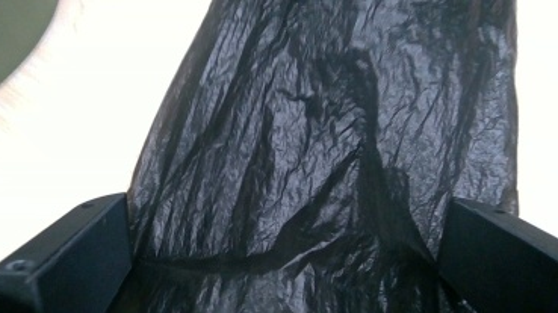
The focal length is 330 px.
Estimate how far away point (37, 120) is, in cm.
11.5
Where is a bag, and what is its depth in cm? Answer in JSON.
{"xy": [322, 165], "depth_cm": 9.8}
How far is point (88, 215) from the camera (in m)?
0.071
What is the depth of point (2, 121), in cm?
11.4
